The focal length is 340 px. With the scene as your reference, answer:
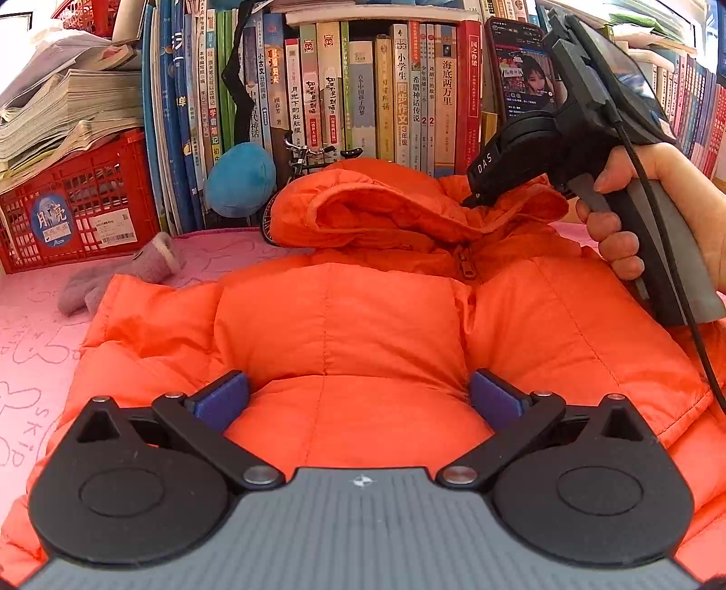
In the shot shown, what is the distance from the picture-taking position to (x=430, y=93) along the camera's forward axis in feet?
1.040

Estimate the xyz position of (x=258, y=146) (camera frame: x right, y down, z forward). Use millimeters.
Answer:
(-100, -144, 298)

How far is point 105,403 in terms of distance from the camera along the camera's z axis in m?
0.075

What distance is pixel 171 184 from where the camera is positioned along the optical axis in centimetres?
31.1

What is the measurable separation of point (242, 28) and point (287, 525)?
14.87 inches

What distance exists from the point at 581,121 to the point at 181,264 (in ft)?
1.080

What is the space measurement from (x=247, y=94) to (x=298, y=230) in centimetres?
19.4

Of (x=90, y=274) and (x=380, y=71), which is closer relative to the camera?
(x=90, y=274)

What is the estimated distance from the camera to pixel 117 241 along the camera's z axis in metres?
0.324

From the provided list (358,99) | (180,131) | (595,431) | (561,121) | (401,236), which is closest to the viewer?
(595,431)

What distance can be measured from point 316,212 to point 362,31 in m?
0.262

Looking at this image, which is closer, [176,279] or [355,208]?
[355,208]

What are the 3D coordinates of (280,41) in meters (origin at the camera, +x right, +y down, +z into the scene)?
(-0.084, -0.262, 0.272)

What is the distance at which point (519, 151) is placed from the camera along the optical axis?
0.166 meters

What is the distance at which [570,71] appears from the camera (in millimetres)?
124

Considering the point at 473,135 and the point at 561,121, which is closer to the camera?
the point at 561,121

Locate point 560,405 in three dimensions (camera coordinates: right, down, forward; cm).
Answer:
(5.8, 3.3, 8.4)

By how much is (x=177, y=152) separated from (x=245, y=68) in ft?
0.371

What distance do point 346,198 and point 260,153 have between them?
0.540ft

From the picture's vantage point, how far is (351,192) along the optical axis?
18.2 cm

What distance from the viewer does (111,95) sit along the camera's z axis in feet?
0.791

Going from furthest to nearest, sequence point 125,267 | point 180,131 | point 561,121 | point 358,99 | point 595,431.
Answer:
point 358,99
point 180,131
point 125,267
point 561,121
point 595,431

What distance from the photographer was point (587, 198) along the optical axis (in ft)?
0.574
